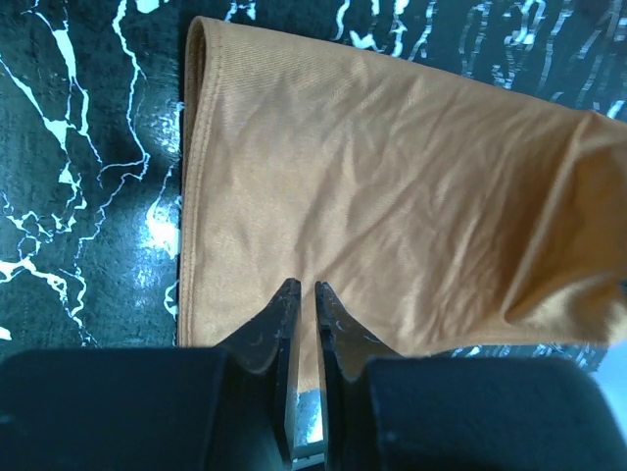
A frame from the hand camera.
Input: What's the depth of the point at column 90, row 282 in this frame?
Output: 18.8 cm
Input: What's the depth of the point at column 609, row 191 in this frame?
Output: 32.3 cm
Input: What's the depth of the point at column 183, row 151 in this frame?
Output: 18.7 cm
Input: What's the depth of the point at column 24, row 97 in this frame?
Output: 15.0 cm
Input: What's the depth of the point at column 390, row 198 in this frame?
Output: 26.8 cm
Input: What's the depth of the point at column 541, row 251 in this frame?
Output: 34.3 cm
